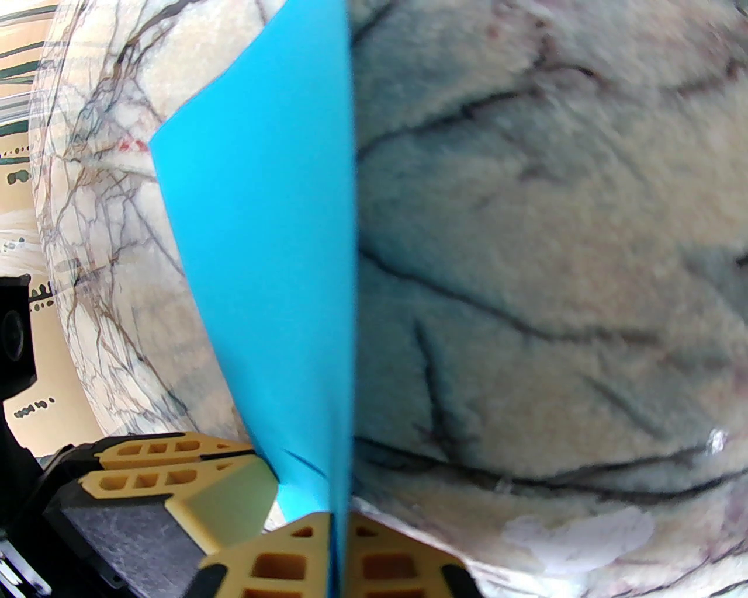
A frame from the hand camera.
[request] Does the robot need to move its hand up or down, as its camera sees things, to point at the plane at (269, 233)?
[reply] up
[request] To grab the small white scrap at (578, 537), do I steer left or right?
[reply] right
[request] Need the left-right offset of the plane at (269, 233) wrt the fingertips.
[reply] left: 18 mm
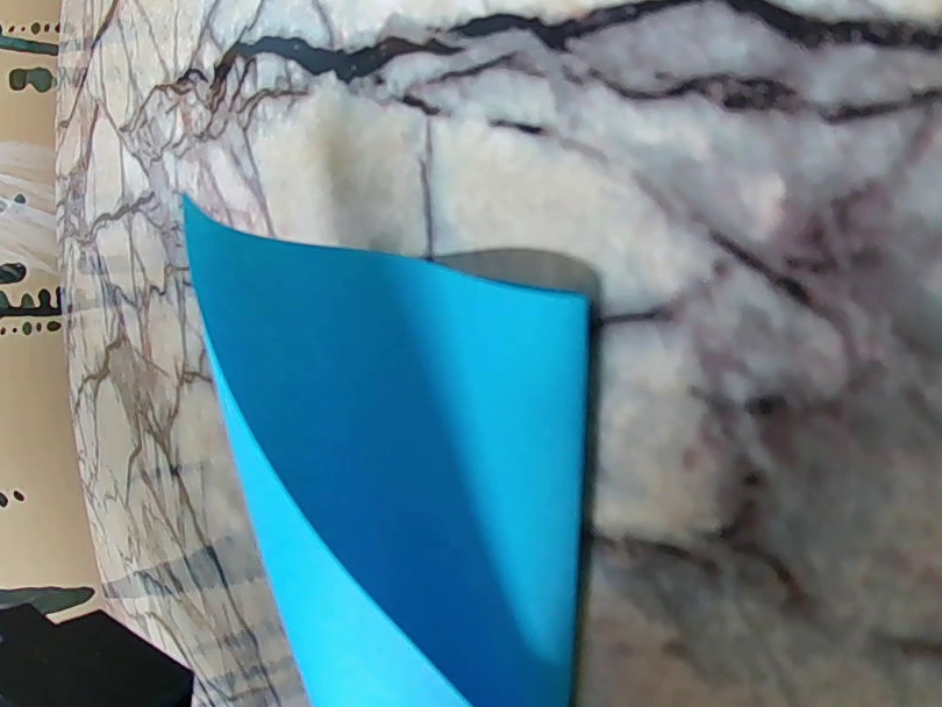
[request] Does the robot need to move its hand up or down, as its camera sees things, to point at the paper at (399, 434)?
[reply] up
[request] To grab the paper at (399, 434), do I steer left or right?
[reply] left
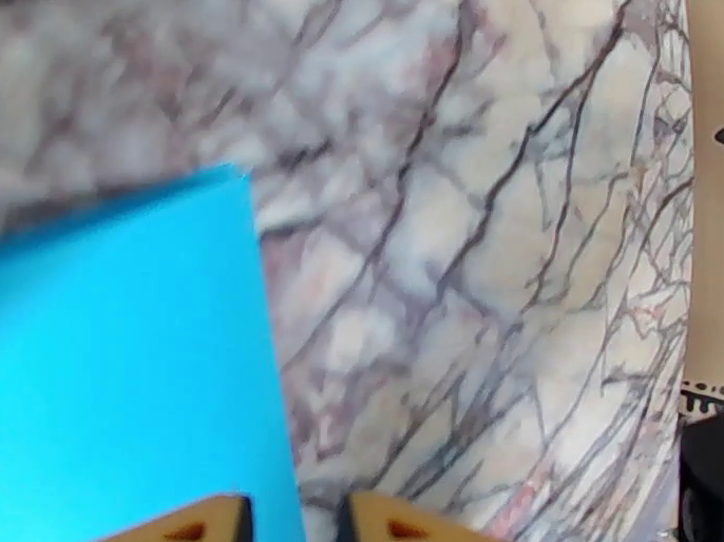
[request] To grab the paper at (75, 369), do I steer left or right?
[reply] left
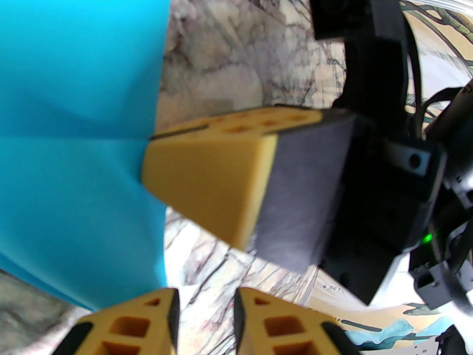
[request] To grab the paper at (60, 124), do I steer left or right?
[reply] left
